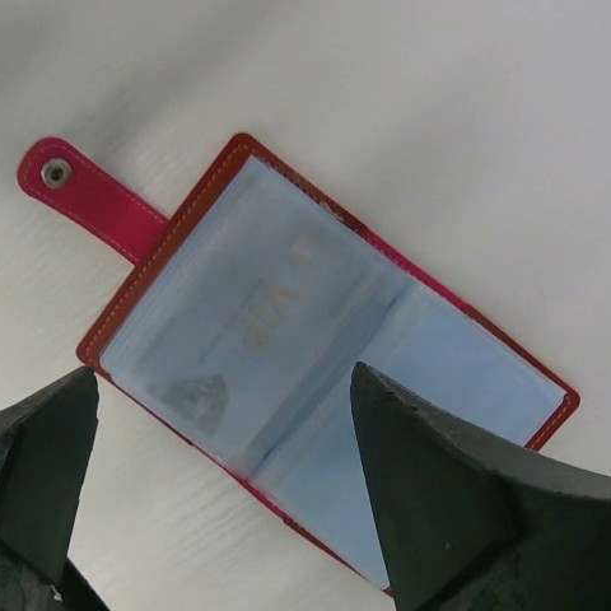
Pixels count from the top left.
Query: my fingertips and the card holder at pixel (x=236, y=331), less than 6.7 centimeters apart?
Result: yes
